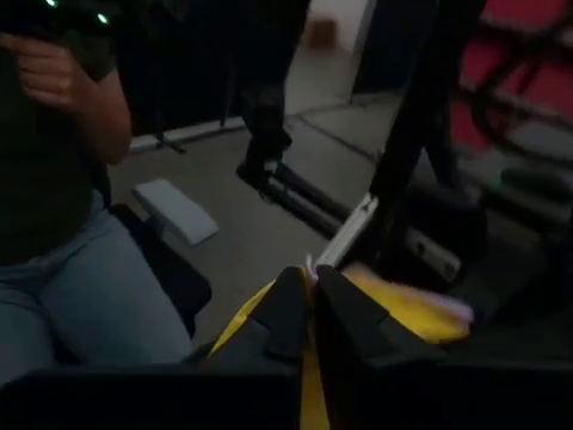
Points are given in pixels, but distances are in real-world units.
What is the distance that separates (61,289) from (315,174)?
2116 millimetres

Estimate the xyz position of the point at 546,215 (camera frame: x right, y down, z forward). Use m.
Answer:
(0.458, 0.001, 0.713)

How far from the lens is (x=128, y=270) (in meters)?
0.727

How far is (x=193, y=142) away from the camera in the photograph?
9.156 feet

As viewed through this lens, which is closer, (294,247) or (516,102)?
(294,247)

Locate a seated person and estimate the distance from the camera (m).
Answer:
[18, 239], 0.612 m

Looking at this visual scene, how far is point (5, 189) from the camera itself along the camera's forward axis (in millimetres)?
570

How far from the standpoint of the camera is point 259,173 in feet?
2.330

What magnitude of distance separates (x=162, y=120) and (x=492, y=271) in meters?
2.863

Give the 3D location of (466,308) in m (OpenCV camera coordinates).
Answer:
(0.059, 0.031, 0.132)

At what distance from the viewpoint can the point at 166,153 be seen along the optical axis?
2588 mm

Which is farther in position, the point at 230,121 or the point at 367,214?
the point at 230,121

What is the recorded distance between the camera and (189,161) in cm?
254.8

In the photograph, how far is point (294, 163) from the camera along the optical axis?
274.8 cm

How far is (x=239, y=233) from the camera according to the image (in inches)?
79.54

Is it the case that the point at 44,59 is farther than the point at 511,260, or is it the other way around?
the point at 44,59

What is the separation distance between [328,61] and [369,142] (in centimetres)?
159.6

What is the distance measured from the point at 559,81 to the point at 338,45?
2.398m
